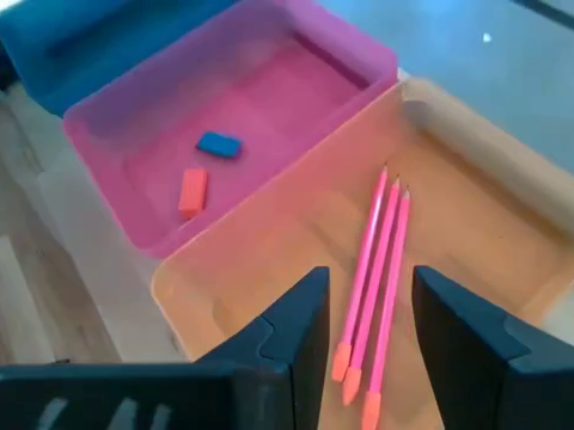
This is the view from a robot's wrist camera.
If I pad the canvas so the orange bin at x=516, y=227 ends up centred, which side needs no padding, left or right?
left

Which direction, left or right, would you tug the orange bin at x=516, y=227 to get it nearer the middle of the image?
left

